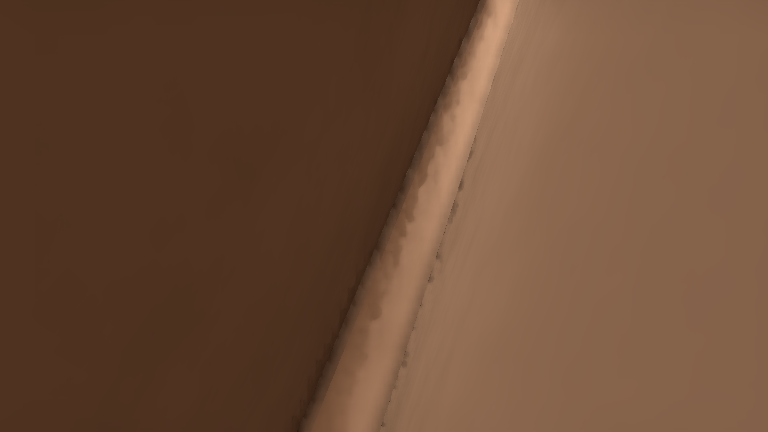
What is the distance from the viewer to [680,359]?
0.230ft

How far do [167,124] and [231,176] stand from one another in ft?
0.276

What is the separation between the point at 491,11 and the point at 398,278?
4.965ft

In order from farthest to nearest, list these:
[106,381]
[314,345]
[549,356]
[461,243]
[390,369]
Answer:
[390,369]
[314,345]
[461,243]
[106,381]
[549,356]

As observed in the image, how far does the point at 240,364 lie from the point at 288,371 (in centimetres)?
26.6

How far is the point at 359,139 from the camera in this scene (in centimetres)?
63.7

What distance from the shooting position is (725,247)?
6.9 centimetres

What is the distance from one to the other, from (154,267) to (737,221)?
25.6cm

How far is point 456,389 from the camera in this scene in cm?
25.3

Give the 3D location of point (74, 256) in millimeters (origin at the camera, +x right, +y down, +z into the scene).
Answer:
(-130, 17, 187)

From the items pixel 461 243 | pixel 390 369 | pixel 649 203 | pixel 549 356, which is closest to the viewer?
pixel 649 203

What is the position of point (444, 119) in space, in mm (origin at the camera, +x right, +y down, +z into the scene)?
(227, -362, 1676)

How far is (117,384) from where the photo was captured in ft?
0.822

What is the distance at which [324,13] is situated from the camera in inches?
14.13

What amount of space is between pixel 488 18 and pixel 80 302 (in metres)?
2.220

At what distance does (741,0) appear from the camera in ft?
0.294

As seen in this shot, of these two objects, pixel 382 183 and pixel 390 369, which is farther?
pixel 390 369

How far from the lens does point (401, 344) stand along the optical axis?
3.849 ft

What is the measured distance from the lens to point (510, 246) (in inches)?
9.46

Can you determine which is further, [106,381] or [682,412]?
[106,381]

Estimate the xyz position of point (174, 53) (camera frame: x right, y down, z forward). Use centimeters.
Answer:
(-9.6, -7.4, 20.5)

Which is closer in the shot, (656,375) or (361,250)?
(656,375)

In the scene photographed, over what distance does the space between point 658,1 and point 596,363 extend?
11.4 cm
